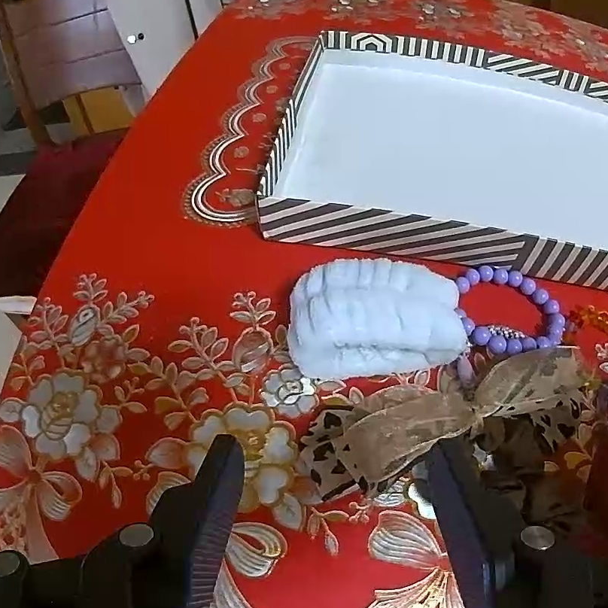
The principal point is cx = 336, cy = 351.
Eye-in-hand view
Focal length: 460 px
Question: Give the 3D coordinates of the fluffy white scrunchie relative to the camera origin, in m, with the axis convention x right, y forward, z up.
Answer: (0.012, 0.196, 0.009)

